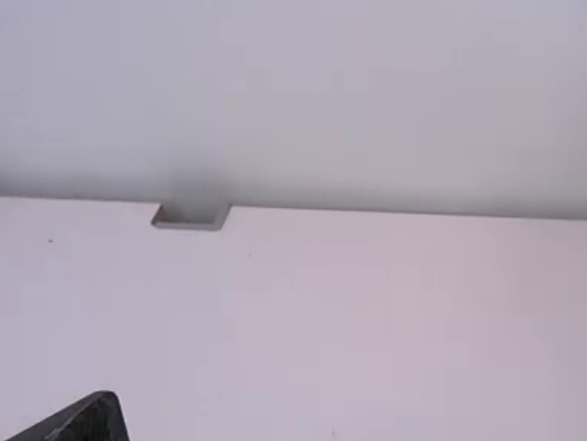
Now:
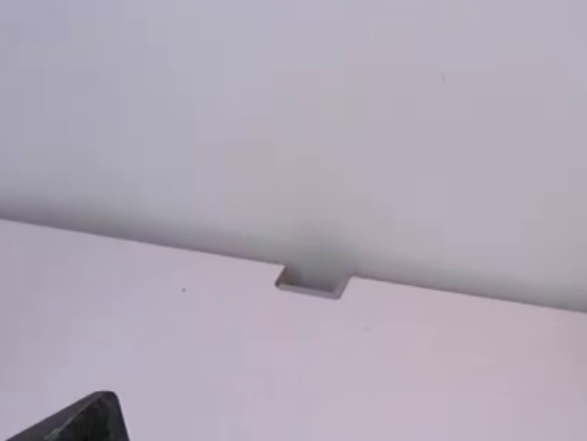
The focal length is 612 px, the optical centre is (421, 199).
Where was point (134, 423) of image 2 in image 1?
[4, 380]
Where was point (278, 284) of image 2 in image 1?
[155, 223]
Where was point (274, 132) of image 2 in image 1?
[122, 59]
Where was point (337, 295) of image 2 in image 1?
[218, 227]
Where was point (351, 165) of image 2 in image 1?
[213, 87]
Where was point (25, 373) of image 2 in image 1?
out of view
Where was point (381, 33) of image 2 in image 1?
out of view
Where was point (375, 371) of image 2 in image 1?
[260, 296]
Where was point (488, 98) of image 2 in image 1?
out of view
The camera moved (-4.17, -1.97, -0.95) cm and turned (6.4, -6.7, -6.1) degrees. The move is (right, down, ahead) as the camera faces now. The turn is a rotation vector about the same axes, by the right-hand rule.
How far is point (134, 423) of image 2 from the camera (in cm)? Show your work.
In image 1: (4, 380)
Lens distortion: small
Without the rotation = (4, 380) rotated by (-6.4, 6.7, 6.1) degrees = (70, 400)
Shift in x = 70 - 134 = -64 px
Pixels from centre = 70 - 421 = -351 px
Depth = (focal length * move right - pixels from centre * move ahead) / shift = (612 * (-4.17) - (-351) * (-0.95)) / (-64) = (-2552.04 - 333.45) / (-64) = -2885.49 / (-64) = 45.1 cm
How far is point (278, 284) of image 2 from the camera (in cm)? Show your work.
In image 1: (155, 223)
Lens distortion: small
Without the rotation = (155, 223) rotated by (-6.4, 6.7, 6.1) degrees = (230, 266)
Shift in x = 230 - 278 = -48 px
Pixels from centre = 230 - 421 = -191 px
Depth = (focal length * move right - pixels from centre * move ahead) / shift = (612 * (-4.17) - (-191) * (-0.95)) / (-48) = (-2552.04 - 181.45) / (-48) = -2733.49 / (-48) = 56.9 cm
